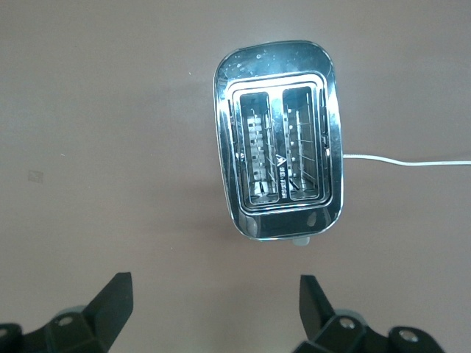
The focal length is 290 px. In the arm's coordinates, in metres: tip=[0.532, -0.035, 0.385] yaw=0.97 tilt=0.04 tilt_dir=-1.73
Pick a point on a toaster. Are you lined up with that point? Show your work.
Toaster: pixel (278, 140)
Going straight down, the gripper lands at: (233, 202)
Error right in the picture ≈ 0.058 m
Error up in the picture ≈ 0.080 m
Picture right, in the arm's axes = (cos(yaw), sin(yaw)) = (cos(0.97), sin(0.97)) = (0.565, 0.825)
Picture up, in the arm's axes = (-sin(yaw), cos(yaw)) = (-0.825, 0.565)
Move = error right · picture right + error up · picture up = 0.058 · (0.565, 0.825) + 0.080 · (-0.825, 0.565) = (-0.033, 0.093) m
Goal = tip + move = (0.532, -0.035) + (-0.033, 0.093) = (0.499, 0.058) m
Length of the move = √((-0.033)² + 0.093²) = 0.099 m
Lined up (within 0.02 m)? 0.099 ≥ 0.02, so no
